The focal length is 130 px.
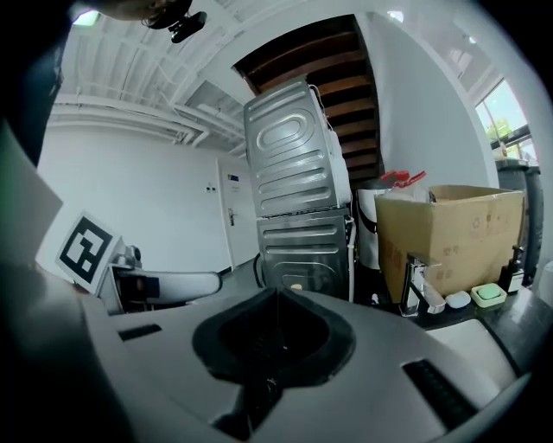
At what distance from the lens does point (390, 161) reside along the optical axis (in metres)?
1.42

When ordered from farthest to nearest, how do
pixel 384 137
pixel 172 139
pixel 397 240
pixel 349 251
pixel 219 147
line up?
pixel 219 147 > pixel 172 139 > pixel 384 137 > pixel 349 251 > pixel 397 240

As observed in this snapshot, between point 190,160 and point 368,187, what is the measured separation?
2397 mm

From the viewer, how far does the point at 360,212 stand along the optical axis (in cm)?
116.6

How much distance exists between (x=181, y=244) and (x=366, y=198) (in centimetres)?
228.2

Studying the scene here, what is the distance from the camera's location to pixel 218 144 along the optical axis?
2.15 metres

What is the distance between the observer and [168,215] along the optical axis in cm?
144.6

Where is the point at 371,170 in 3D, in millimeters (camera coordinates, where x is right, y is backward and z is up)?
(1522, -1774, 838)

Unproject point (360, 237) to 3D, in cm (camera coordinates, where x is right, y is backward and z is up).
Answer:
(82.3, -117.2, -15.8)

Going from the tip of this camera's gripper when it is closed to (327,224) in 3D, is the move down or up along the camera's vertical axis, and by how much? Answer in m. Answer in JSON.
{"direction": "up", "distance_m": 0.039}

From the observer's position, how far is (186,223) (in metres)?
1.65

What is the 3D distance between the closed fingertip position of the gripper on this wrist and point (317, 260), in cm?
58.1

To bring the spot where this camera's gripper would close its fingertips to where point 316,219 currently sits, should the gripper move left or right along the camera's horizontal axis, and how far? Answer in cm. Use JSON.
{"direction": "right", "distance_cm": 19.2}

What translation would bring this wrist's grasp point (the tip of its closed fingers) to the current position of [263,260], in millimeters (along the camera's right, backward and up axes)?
(-88, -688, -187)

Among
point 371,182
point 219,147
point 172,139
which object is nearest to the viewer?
point 371,182

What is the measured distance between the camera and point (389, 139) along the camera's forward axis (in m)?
1.22

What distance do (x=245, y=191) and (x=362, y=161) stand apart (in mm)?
2225

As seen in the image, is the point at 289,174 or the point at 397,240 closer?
the point at 397,240

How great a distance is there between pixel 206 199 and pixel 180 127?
1143mm

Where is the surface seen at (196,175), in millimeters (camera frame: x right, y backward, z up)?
(-1302, -1821, 740)

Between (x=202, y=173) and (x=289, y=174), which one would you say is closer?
(x=289, y=174)

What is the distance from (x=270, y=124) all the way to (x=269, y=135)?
0.239ft

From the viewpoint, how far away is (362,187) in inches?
43.10

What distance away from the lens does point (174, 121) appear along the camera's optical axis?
114.9 centimetres

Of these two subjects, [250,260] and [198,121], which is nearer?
[198,121]

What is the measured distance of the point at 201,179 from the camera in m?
1.89

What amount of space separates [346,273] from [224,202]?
2189mm
